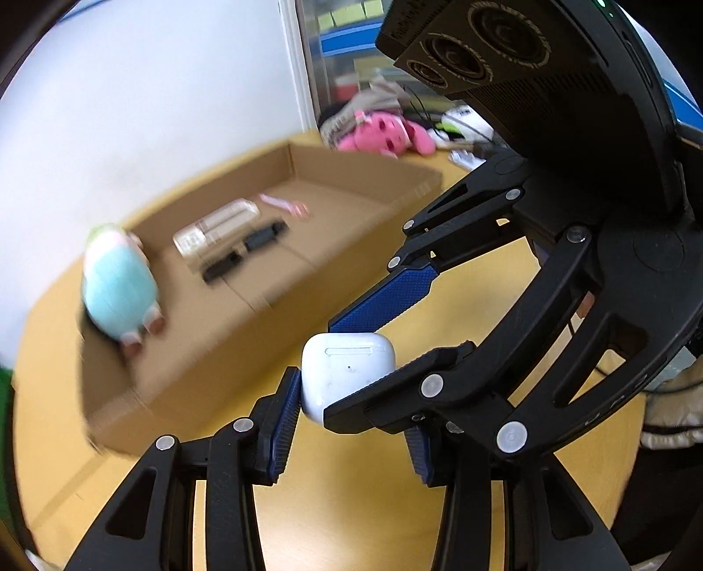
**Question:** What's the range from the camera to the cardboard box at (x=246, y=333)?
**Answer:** Approx. 20.8 centimetres.

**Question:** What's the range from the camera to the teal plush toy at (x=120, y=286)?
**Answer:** Approx. 23.1 centimetres.

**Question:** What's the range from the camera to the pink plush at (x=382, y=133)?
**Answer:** Approx. 52.3 centimetres.

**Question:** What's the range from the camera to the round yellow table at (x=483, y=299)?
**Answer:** Approx. 26.6 centimetres.

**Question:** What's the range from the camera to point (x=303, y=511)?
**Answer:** Approx. 15.2 centimetres.

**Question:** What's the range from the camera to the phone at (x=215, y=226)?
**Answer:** Approx. 42.9 centimetres.

